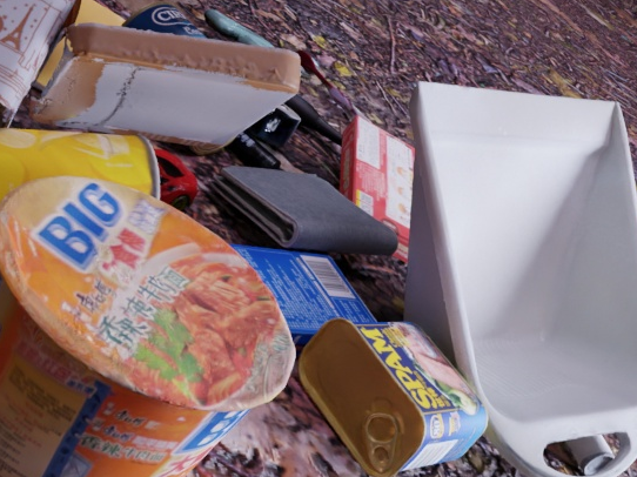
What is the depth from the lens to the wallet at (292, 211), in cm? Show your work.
Opposite edges: (220, 205), (389, 227)
True size across the view ≈ 13.3 cm
Size in the image = √((389 - 220)² + (227 - 205)²) = 170 px
Focal length ≈ 1080 px
Depth = focal length · true size / size in the image = 1080 · 13.3 / 170 = 84.5 cm
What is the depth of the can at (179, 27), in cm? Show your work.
Opposite edges: (148, 6), (225, 146)
True size across the view ≈ 13.0 cm
Size in the image = √((225 - 148)² + (146 - 6)²) = 160 px
Depth = focal length · true size / size in the image = 1080 · 13.0 / 160 = 87.8 cm
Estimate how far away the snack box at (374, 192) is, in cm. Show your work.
Opposite edges: (357, 113), (404, 261)
True size across the view ≈ 14.0 cm
Size in the image = √((404 - 357)² + (261 - 113)²) = 155 px
Depth = focal length · true size / size in the image = 1080 · 14.0 / 155 = 97.5 cm
